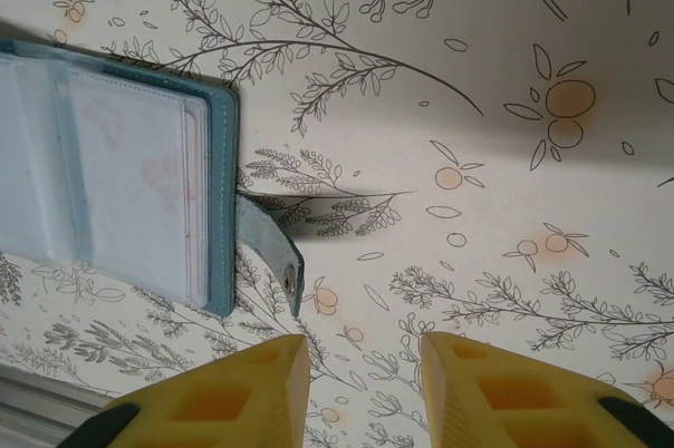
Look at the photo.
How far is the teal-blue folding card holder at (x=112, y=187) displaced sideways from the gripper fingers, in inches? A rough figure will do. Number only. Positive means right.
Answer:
-4
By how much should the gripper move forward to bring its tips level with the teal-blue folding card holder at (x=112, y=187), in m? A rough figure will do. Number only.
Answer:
0.09
